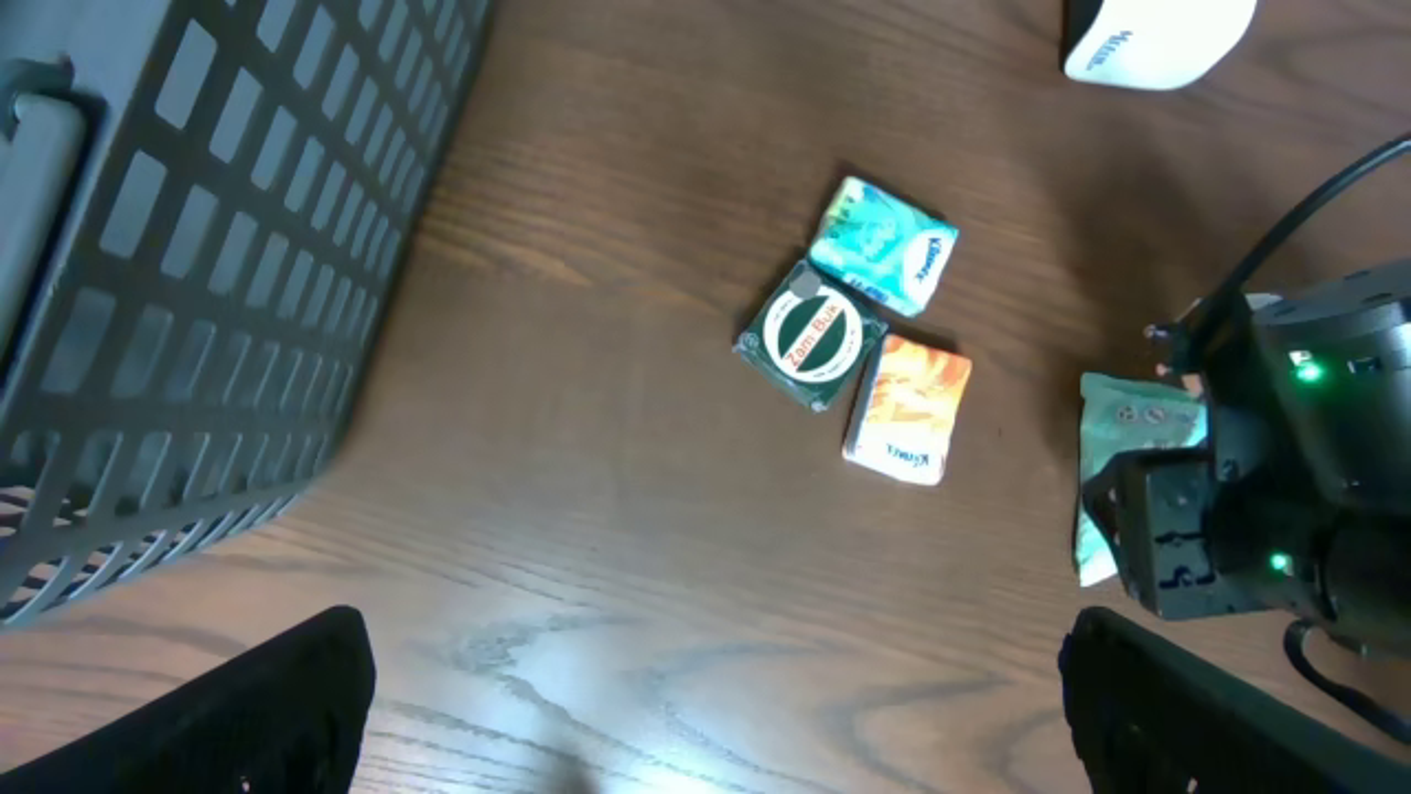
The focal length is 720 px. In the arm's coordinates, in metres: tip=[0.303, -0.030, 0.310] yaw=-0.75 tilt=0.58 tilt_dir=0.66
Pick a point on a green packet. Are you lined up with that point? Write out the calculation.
Green packet: at (810, 338)
Spot straight below the gripper: (651, 518)
Gap right in the image ~ 0.086 m
Gap up in the image ~ 0.101 m
Image right, in the arm's axes = (cos(yaw), sin(yaw)) = (cos(-0.75), sin(-0.75)) = (0.732, -0.682)
Image up, in the arm's axes = (-sin(yaw), cos(yaw)) = (0.682, 0.732)
Move = gap right * image right + gap up * image up = 0.086 * (0.732, -0.682) + 0.101 * (0.682, 0.732) = (0.132, 0.015) m
New position = tip + move = (0.303, -0.030) + (0.132, 0.015) = (0.435, -0.015) m
Length of the move = sqrt(0.132**2 + 0.015**2) = 0.133 m
Lined up (within 0.02 m)? 0.133 >= 0.02, so no
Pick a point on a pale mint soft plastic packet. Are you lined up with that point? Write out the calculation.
Pale mint soft plastic packet: at (1138, 415)
Spot straight below the gripper: (651, 518)
Gap right in the image ~ 0.289 m
Gap up in the image ~ 0.062 m
Image right, in the arm's axes = (cos(yaw), sin(yaw)) = (cos(-0.75), sin(-0.75)) = (0.732, -0.682)
Image up, in the arm's axes = (-sin(yaw), cos(yaw)) = (0.682, 0.732)
Move = gap right * image right + gap up * image up = 0.289 * (0.732, -0.682) + 0.062 * (0.682, 0.732) = (0.254, -0.152) m
New position = tip + move = (0.303, -0.030) + (0.254, -0.152) = (0.557, -0.182) m
Length of the move = sqrt(0.254**2 + (-0.152)**2) = 0.296 m
Lined up (within 0.02 m)? 0.296 >= 0.02, so no
